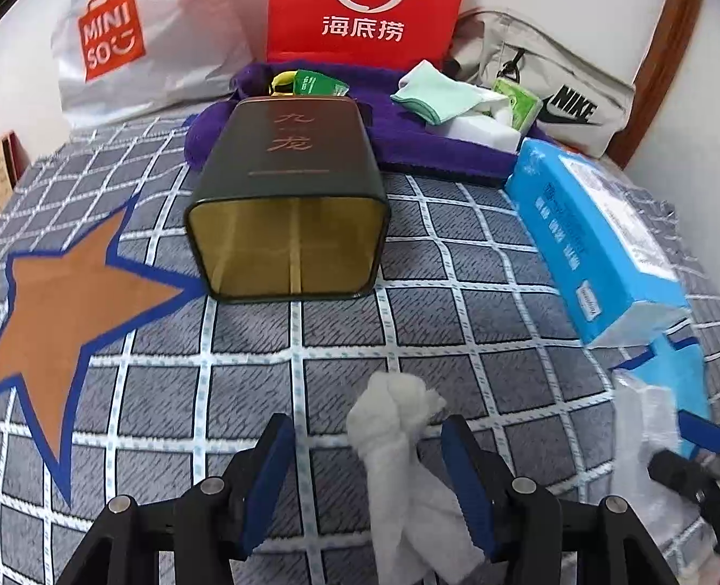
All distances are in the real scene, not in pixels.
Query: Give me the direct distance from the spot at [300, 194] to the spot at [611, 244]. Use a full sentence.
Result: The actual distance between the spot at [300, 194] and the spot at [611, 244] is close to 16.8 cm.
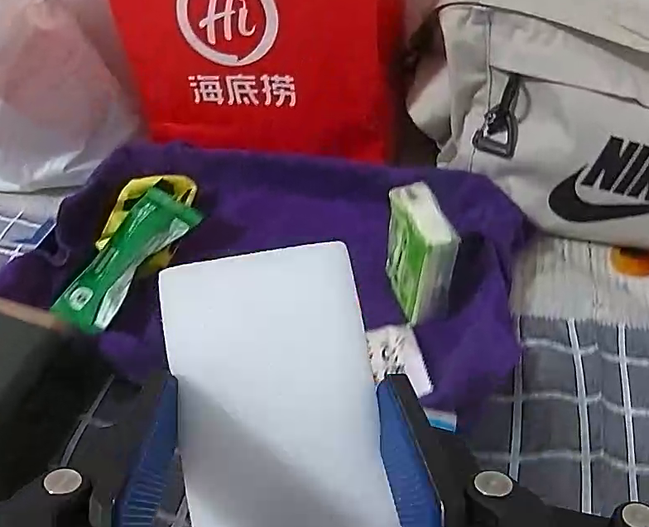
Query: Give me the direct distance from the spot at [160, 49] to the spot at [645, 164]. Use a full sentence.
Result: The actual distance between the spot at [160, 49] and the spot at [645, 164] is close to 39.2 cm.
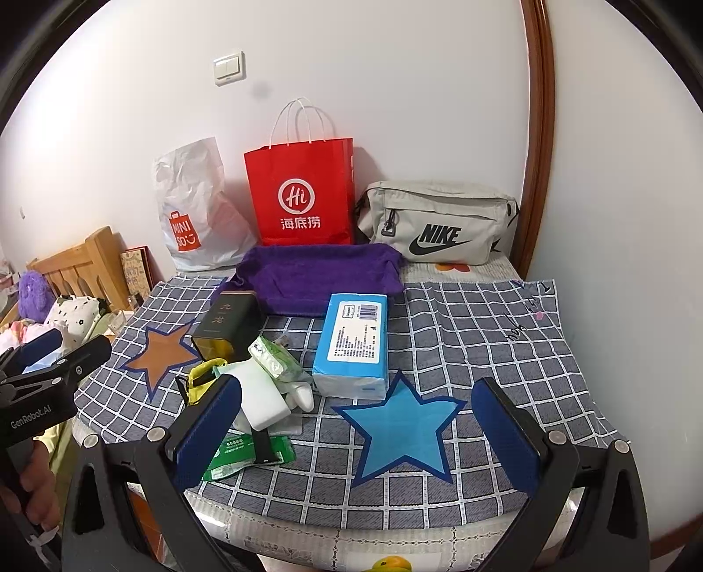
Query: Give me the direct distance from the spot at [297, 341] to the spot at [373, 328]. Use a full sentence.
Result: The actual distance between the spot at [297, 341] and the spot at [373, 328] is close to 13.9 cm.
